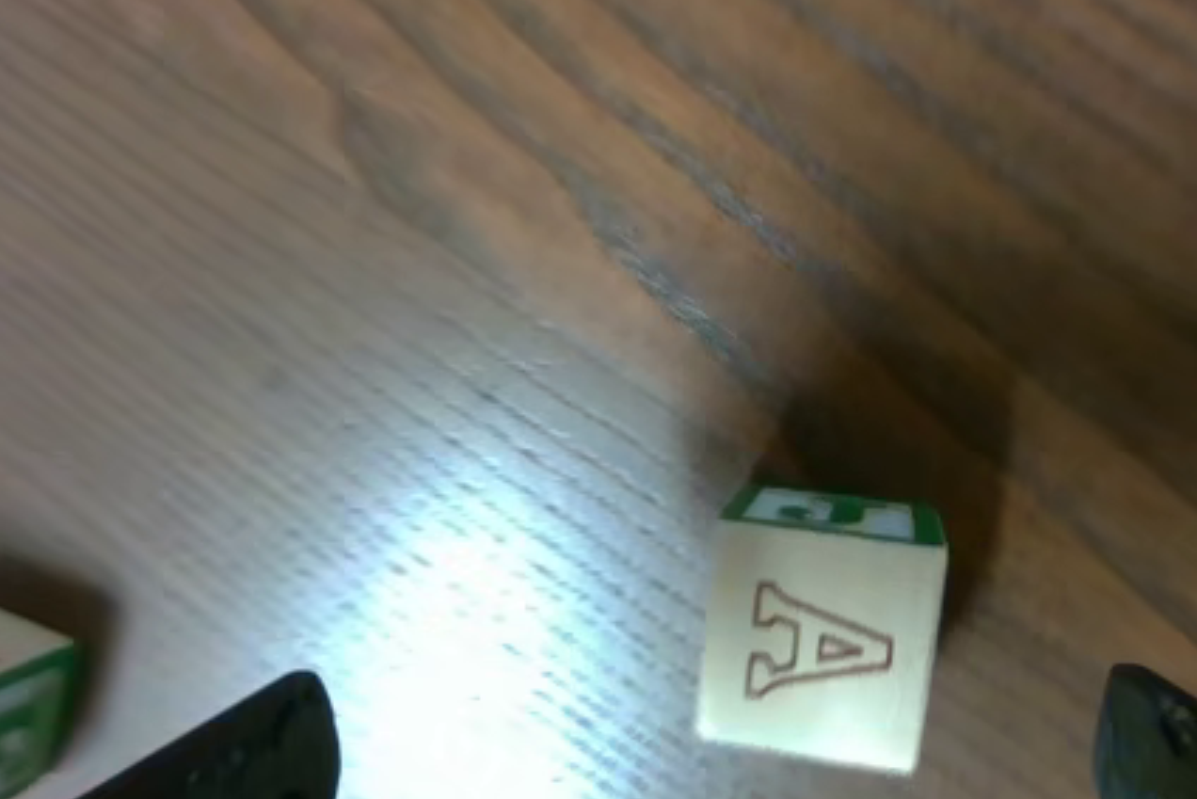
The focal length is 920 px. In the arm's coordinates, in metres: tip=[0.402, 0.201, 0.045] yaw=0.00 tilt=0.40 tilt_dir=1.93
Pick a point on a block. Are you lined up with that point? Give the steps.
Block: pixel (828, 560)
Going straight down, the gripper lands at: (726, 667)
Offset right in the picture ≈ 0.013 m
Offset up in the picture ≈ 0.015 m
Picture right, in the arm's axes = (cos(yaw), sin(yaw)) = (cos(0.00), sin(0.00)) = (1.000, 0.000)
Picture up, in the arm's axes = (-sin(yaw), cos(yaw)) = (0.000, 1.000)
Move = offset right * picture right + offset up * picture up = 0.013 * (1.000, 0.000) + 0.015 * (0.000, 1.000) = (0.013, 0.015) m
Target = tip + move = (0.402, 0.201) + (0.013, 0.015) = (0.415, 0.216) m
Length of the move = sqrt(0.013^2 + 0.015^2) = 0.01985 m
Lined up (within 0.02 m)? 0.01985 < 0.02, so yes
